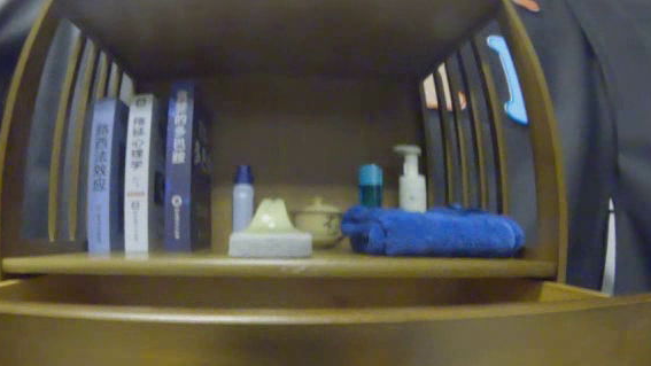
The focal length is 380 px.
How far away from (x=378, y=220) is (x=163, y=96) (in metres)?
0.51

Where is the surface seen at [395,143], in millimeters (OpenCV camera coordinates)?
(128, -87, 688)

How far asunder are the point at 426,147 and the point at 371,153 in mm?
100

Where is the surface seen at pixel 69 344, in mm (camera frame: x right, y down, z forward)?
(-104, 69, 112)

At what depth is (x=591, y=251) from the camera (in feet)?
2.59

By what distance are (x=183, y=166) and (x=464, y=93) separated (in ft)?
1.44

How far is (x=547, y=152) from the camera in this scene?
0.35 m

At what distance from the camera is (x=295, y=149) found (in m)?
0.66

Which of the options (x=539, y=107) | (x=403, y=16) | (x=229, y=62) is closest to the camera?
(x=539, y=107)

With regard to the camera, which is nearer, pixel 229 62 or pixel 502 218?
pixel 502 218

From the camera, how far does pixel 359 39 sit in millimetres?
558

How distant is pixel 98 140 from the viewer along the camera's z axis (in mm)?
454

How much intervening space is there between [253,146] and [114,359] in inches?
22.10

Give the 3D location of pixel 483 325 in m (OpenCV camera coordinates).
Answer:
(0.070, 0.064, 0.140)

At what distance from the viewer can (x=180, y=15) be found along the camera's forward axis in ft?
1.48

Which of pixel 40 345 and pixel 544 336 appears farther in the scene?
pixel 544 336

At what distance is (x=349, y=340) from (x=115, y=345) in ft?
0.31

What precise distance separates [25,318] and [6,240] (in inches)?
8.79

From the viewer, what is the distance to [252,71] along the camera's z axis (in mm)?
659

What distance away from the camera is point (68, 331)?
11.4 cm

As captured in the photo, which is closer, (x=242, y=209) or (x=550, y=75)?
(x=242, y=209)

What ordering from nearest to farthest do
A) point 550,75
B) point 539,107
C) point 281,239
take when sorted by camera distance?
point 281,239, point 539,107, point 550,75

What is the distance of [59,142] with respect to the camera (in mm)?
378
